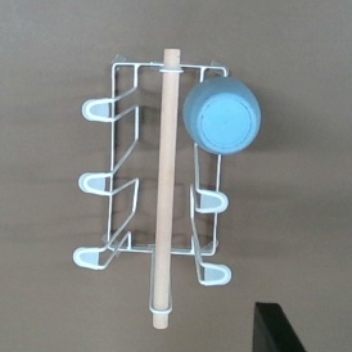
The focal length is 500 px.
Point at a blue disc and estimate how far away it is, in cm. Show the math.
Location: (221, 116)
Edges: (195, 142), (249, 88)
Span in pixels = √((249 - 195)² + (142 - 88)²) = 76 px
Actual span ≈ 6.7 cm
Depth = focal length · actual span / span in pixels = 500 · 6.7 / 76 = 44.1 cm
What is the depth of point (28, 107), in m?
0.603
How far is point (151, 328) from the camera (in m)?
0.640
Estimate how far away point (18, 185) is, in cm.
61.9
